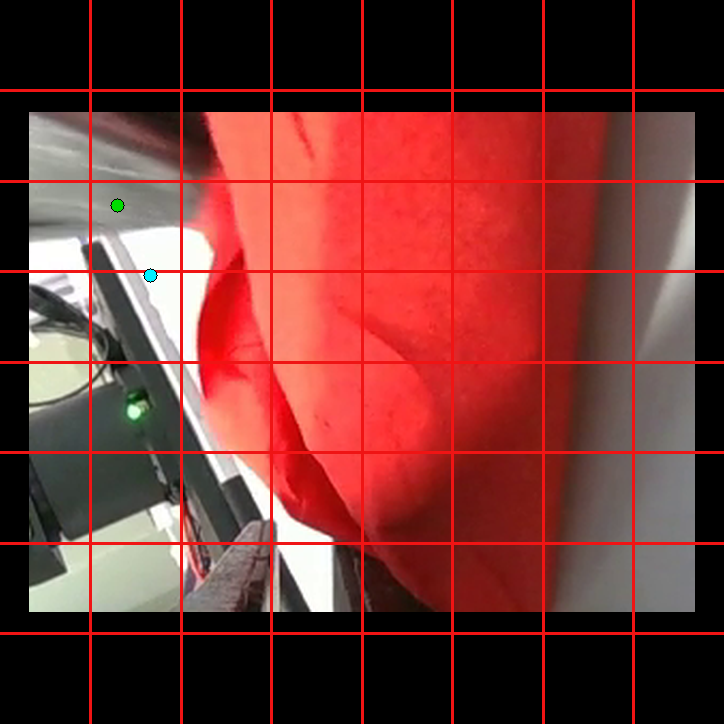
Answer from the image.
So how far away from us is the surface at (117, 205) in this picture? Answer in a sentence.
The z-distance from the camera to the surface at (117, 205) is 120 mm.
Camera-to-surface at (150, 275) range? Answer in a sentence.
Looking through the camera, the surface at (150, 275) is about 322 mm away.
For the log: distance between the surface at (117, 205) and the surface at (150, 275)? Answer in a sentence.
The surface at (117, 205) and the surface at (150, 275) sit about 208 mm from each other.
